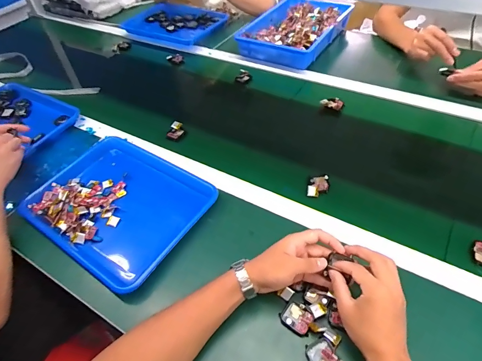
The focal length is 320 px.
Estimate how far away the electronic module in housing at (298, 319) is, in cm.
47.3
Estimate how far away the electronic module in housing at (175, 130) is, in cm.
78.4
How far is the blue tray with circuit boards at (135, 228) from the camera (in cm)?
65.2
